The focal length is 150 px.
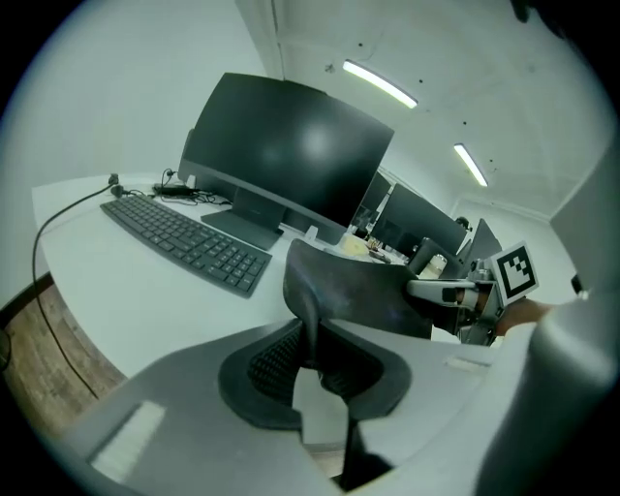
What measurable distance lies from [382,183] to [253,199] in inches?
31.10

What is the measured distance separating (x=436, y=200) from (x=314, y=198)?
4324 millimetres

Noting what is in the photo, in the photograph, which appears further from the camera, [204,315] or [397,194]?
[397,194]

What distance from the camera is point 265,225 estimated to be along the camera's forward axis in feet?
1.51

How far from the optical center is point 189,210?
350 mm

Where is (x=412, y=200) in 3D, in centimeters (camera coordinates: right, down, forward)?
(62.1, -28.4, 75.3)

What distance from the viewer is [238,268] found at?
0.23m

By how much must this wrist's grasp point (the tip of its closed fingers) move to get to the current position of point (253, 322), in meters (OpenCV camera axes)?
(-0.082, 0.046, 0.063)

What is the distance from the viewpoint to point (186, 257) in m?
0.19

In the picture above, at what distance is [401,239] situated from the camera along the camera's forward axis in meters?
0.81

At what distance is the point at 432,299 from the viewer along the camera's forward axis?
151 mm

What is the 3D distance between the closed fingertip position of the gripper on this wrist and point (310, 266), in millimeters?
59

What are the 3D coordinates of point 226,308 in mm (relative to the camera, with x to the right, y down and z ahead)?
(-110, 82, 170)

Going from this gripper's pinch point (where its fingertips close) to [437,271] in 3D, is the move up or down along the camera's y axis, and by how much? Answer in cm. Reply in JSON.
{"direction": "down", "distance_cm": 6.2}

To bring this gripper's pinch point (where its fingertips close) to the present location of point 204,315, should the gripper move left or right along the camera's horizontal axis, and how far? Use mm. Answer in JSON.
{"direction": "left", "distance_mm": 135}

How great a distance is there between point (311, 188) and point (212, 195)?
453 mm

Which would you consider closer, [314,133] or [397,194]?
[314,133]

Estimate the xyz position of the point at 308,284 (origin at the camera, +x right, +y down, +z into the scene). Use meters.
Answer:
(-0.001, 0.037, 0.143)

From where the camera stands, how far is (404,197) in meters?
0.76

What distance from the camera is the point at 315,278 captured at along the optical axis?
6.02 inches

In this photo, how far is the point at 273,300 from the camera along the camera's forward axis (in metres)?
0.22

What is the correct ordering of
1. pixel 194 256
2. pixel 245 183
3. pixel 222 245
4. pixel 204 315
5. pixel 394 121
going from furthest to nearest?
pixel 394 121, pixel 245 183, pixel 222 245, pixel 194 256, pixel 204 315

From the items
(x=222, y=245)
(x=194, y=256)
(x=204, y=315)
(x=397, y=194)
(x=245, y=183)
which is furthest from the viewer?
(x=397, y=194)

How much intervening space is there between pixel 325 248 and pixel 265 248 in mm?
257

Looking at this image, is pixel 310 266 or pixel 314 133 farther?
pixel 314 133

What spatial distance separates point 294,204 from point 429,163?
4309 mm

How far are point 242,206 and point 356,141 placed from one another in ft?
1.26
